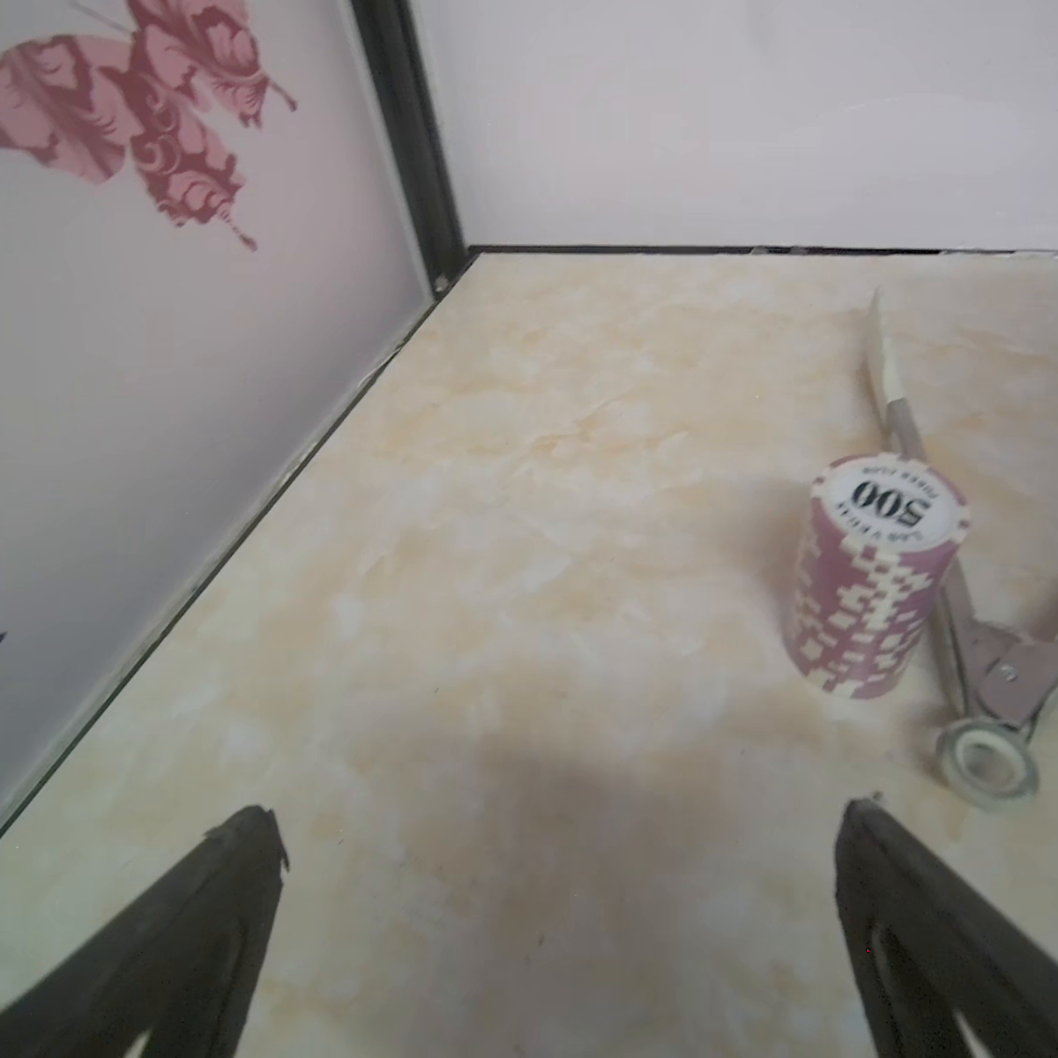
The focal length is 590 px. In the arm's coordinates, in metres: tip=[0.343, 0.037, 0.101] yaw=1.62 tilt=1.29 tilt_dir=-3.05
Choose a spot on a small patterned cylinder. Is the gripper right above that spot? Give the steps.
Small patterned cylinder: pixel (890, 516)
Where the gripper would land: (596, 978)
Gap right in the picture: about 0.093 m
Gap up in the picture: about 0.083 m
Picture right, in the arm's axes = (cos(yaw), sin(yaw)) = (cos(1.62), sin(1.62)) = (-0.049, 0.999)
Picture up, in the arm's axes = (-sin(yaw), cos(yaw)) = (-0.999, -0.049)
Move = gap right * picture right + gap up * picture up = 0.093 * (-0.049, 0.999) + 0.083 * (-0.999, -0.049) = (-0.087, 0.089) m
Target = tip + move = (0.343, 0.037) + (-0.087, 0.089) = (0.256, 0.126) m
Length of the move = sqrt((-0.087)^2 + 0.089^2) = 0.124 m
Lined up (within 0.02 m)? 0.124 >= 0.02, so no
